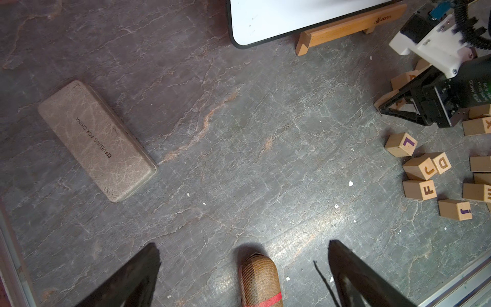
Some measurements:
> Suppose the photo fades out column by column, beginning on the right. Is the light-wood letter block @ <401, 144> gone before the middle of the picture? Return JSON.
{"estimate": "yes"}
> Would you need to subtract from the wooden stand @ <364, 22>'s x-coordinate to reach the centre's x? Return JSON.
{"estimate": "yes"}
> If the hand sits mid-frame, which side of it, right or left, has more room to spare because of the grey case @ <104, 147>? Return JSON.
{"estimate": "right"}
> A stop to keep the light-wood letter block @ <401, 144> from being dragged toward the gripper should go on which side of the light-wood letter block @ <401, 144>, right or left, in the camera's view? Return JSON.
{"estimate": "left"}
